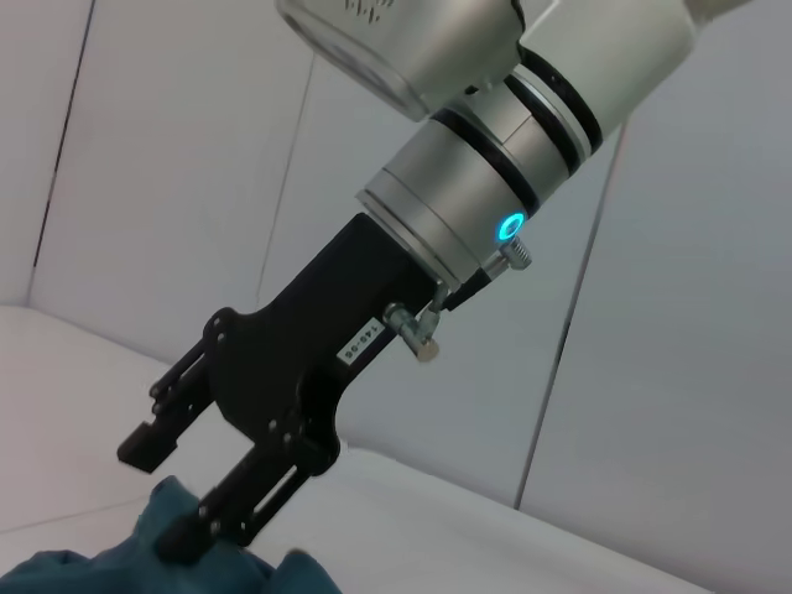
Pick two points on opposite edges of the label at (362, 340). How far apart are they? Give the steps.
True size ~ 2.1 cm
Opposite edges: (343, 361), (379, 322)
Apparent size = sqrt((379 - 343)**2 + (361 - 322)**2) = 53 px
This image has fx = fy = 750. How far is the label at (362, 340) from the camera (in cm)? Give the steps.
Depth = focal length * true size / apparent size = 750 * 2.1 / 53 = 29.7 cm
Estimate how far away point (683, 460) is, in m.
0.70
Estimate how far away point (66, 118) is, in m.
1.08
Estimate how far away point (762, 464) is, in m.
0.67
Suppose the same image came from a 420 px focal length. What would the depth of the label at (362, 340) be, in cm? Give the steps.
Depth = focal length * true size / apparent size = 420 * 2.1 / 53 = 16.6 cm
